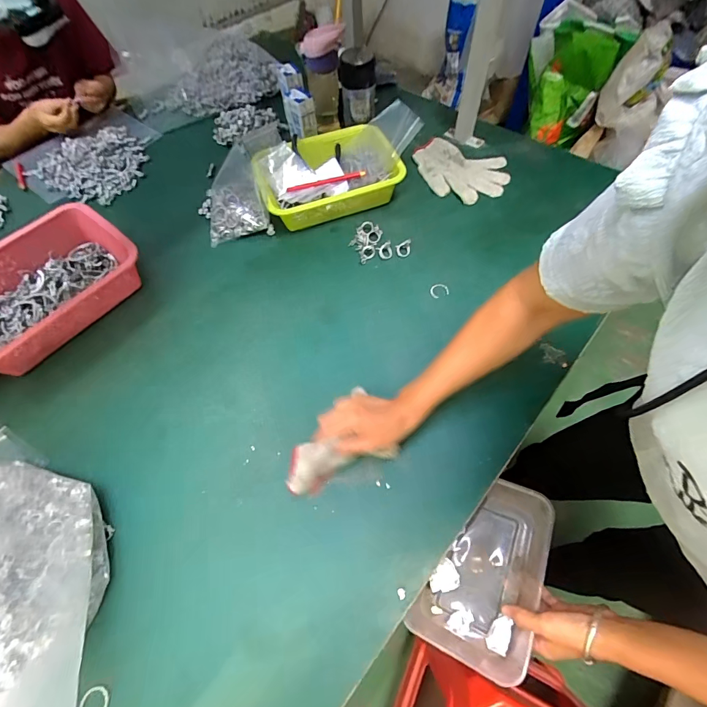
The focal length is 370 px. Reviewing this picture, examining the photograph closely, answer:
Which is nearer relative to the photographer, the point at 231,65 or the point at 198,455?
the point at 198,455

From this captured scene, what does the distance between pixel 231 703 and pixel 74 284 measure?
2.226 feet

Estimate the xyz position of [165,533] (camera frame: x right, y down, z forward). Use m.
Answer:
(-0.242, 0.233, 0.473)

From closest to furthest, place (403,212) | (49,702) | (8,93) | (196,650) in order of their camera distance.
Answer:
(49,702), (196,650), (403,212), (8,93)

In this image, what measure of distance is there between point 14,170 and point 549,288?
1232mm

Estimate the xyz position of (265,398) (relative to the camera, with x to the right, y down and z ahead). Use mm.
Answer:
(-134, 69, 561)

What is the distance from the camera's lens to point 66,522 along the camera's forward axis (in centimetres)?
41.1

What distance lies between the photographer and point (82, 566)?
388 millimetres

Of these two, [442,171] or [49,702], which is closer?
[49,702]

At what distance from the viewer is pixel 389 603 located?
42.5 cm

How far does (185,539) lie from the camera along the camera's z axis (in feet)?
1.538

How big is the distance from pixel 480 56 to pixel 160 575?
3.185 feet

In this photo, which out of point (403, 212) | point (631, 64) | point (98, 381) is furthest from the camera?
point (631, 64)

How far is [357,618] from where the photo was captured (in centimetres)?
42.0

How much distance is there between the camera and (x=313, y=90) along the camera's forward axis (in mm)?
830

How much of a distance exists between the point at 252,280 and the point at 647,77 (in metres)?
1.438

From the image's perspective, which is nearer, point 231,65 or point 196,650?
point 196,650

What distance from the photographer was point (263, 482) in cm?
49.8

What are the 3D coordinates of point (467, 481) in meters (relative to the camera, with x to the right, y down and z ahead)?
(0.152, 0.171, 0.490)

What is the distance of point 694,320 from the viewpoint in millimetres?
220

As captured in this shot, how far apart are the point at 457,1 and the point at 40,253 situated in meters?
2.013

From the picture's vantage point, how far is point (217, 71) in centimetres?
104.5

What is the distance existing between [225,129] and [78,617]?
3.165ft
